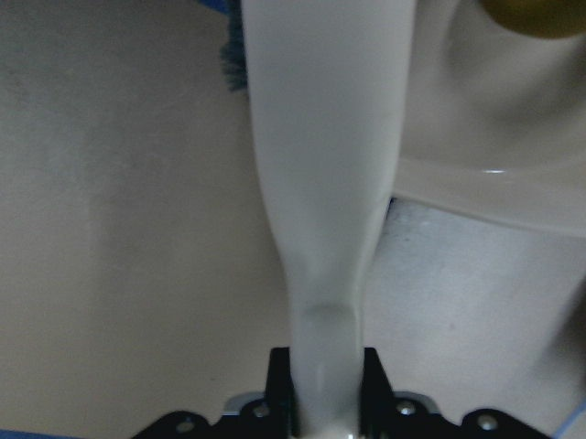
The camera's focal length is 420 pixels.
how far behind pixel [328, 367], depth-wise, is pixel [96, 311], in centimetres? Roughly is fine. Roughly 7 cm farther from the camera.
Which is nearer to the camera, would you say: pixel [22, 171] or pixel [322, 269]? Pixel [322, 269] is nearer the lens.
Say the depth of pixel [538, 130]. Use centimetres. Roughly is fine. Looks like 20 cm.
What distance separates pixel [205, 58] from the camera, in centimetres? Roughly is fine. It's 16 cm away.
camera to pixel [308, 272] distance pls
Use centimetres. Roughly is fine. About 14 cm from the camera.
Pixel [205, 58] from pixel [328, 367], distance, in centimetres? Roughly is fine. Close to 12 cm.
